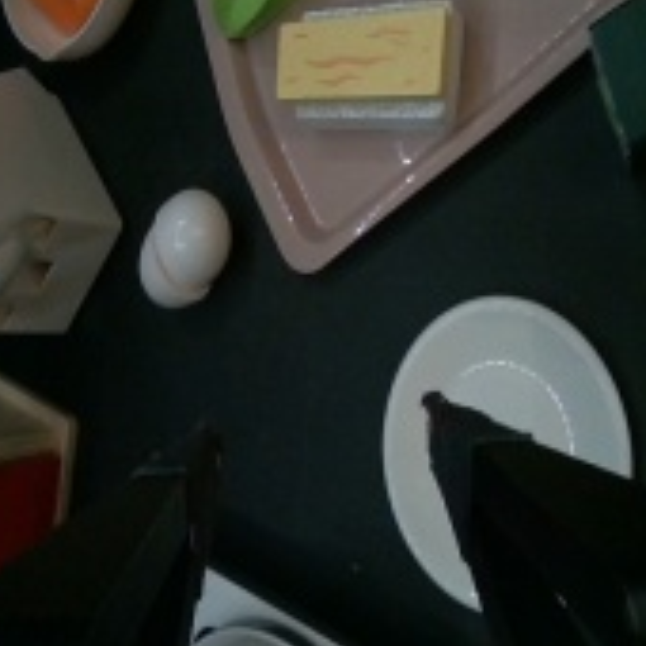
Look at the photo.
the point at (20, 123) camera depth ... 13.4 in
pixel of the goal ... not in this picture
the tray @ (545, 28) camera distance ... 10.7 in
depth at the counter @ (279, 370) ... 12.6 in
